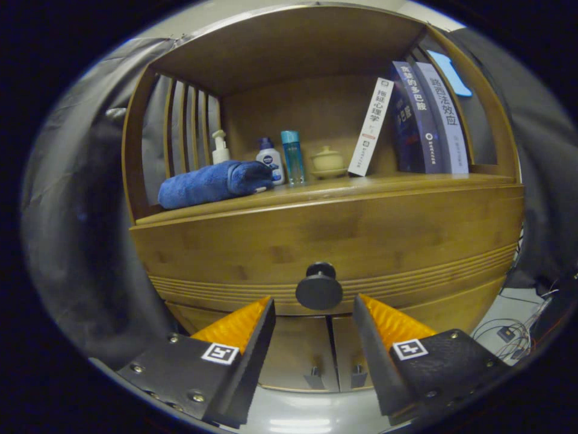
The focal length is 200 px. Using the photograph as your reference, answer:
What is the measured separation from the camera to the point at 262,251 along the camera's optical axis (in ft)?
0.604

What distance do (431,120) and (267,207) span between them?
0.305 m

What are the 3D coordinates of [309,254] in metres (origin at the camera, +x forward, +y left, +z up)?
(0.175, -0.018, -0.039)

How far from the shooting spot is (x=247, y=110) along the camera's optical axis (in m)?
0.484

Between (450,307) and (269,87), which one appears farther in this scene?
(269,87)

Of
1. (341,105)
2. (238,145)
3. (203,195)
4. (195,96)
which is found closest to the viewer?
(203,195)

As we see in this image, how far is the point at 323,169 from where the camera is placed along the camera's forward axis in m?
0.406

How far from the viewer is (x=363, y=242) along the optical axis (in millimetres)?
163

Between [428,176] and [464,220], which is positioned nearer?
[464,220]

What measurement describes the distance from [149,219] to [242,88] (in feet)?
1.600

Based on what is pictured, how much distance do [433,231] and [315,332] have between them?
18.1 centimetres

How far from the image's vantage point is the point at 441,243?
0.484ft

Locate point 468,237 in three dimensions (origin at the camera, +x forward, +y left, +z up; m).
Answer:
(0.139, -0.183, -0.023)

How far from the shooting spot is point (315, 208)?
164mm

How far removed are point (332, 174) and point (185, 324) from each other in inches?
17.05

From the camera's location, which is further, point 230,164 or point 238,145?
point 238,145

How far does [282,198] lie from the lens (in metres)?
0.180

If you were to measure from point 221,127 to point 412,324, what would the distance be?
618mm

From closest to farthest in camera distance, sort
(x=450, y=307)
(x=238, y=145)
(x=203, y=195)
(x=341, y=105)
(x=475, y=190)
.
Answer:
1. (x=475, y=190)
2. (x=450, y=307)
3. (x=203, y=195)
4. (x=341, y=105)
5. (x=238, y=145)

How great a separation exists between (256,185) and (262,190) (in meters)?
0.015

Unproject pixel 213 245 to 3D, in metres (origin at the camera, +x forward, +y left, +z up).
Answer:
(0.194, 0.080, -0.032)

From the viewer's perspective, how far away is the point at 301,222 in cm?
17.0

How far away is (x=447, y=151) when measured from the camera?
0.214 m
